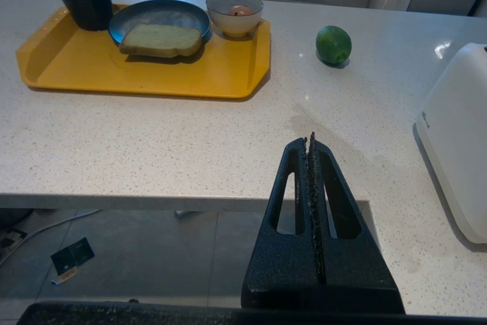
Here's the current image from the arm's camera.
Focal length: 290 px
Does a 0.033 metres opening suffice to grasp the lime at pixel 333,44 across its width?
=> no
